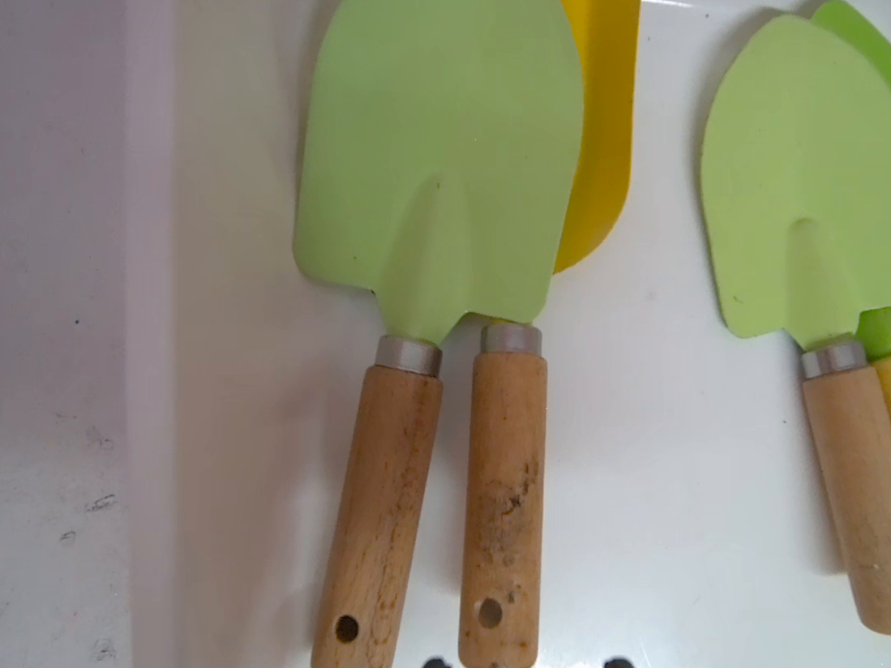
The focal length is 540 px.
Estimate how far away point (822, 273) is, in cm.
18.2
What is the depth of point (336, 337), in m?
0.160
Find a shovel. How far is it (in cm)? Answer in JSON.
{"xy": [811, 210], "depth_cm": 18.2}
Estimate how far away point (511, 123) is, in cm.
15.1
